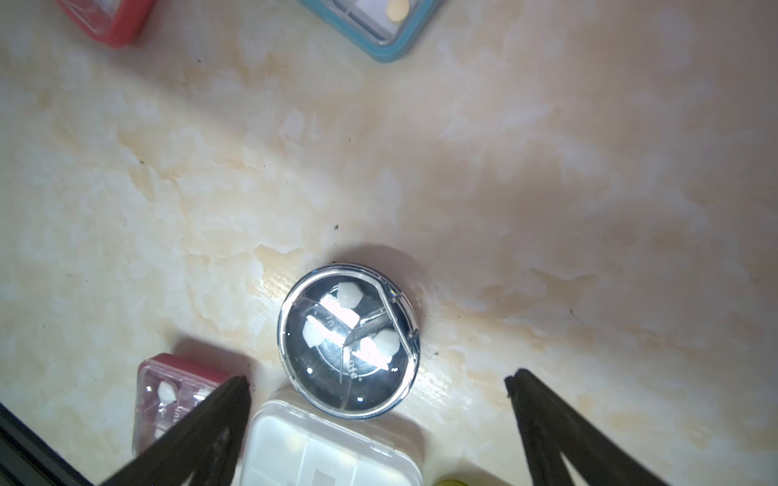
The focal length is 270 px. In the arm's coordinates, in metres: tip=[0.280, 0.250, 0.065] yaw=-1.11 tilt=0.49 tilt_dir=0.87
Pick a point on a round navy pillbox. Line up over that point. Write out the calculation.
Round navy pillbox: pixel (329, 379)
Going straight down, the gripper lands at: (400, 343)
Offset right in the image ≈ -0.039 m
Offset up in the image ≈ -0.022 m
Image right, in the arm's axes = (cos(yaw), sin(yaw)) = (cos(-1.11), sin(-1.11)) = (0.445, -0.896)
Image up, in the arm's axes = (-sin(yaw), cos(yaw)) = (0.896, 0.445)
Move = offset right · image right + offset up · image up = -0.039 · (0.445, -0.896) + (-0.022) · (0.896, 0.445) = (-0.037, 0.025) m
Target = tip + move = (0.280, 0.250) + (-0.037, 0.025) = (0.243, 0.275) m
Distance to move = √((-0.037)² + 0.025²) = 0.045 m
Already lined up (within 0.02 m)? 0.045 ≥ 0.02, so no
